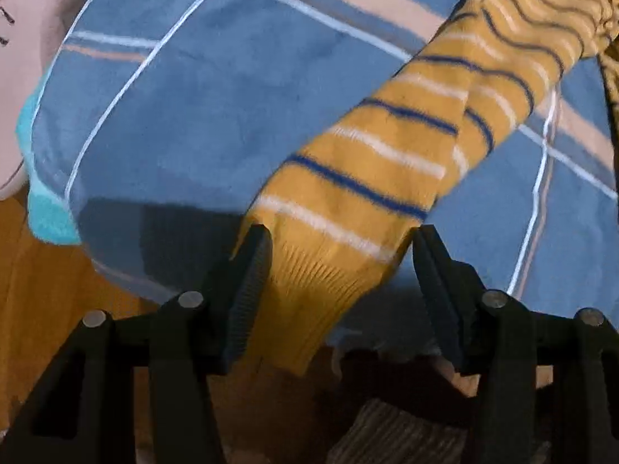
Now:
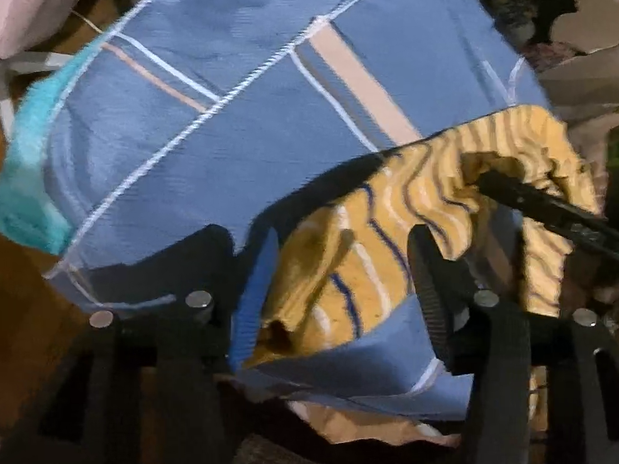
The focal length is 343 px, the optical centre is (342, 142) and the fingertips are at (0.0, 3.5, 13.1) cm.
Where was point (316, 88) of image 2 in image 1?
out of view
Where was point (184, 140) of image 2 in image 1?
[130, 89]
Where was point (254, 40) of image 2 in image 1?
out of view
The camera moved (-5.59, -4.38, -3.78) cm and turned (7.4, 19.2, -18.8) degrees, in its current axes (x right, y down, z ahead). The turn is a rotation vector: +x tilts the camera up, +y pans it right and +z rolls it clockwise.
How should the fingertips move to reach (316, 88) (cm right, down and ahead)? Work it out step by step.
Same point in image 1: out of view, so can't triangulate
Depth: about 19.7 cm
Right of the camera = (x - centre x) * depth / focal length = (316 - 342) * 19.7 / 343 = -1.5 cm
Down from the camera = (y - centre y) * depth / focal length = (88 - 142) * 19.7 / 343 = -3.1 cm
From the fingertips = (right, down, depth) - fingertips = (-1.5, -3.1, 19.7) - (0.0, 3.5, 13.1) = (-1.5, -6.6, 6.6) cm
Between the fingers? no
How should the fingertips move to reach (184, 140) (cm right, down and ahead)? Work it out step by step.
Same point in image 1: (130, 89)
Lens distortion: too large to triangulate
Depth: about 13.9 cm
Right of the camera: about -6.9 cm
Down from the camera: about -0.1 cm
From the fingertips = (right, down, depth) - fingertips = (-6.9, -0.1, 13.9) - (0.0, 3.5, 13.1) = (-6.9, -3.6, 0.8) cm
Between the fingers? no
